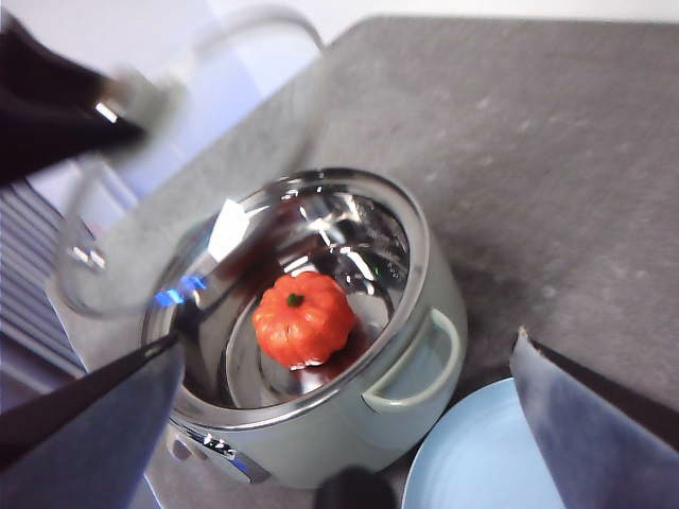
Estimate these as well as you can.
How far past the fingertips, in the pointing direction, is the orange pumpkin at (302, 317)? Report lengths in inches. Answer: about 8.3 in
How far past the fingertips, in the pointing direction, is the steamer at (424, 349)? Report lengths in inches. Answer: about 5.8 in
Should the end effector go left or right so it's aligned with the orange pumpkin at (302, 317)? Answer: left
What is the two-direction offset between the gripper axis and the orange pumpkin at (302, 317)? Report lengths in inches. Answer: 1.4 in left, then 4.3 in down
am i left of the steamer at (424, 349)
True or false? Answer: true
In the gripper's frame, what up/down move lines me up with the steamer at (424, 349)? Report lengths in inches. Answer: 3.8 in down
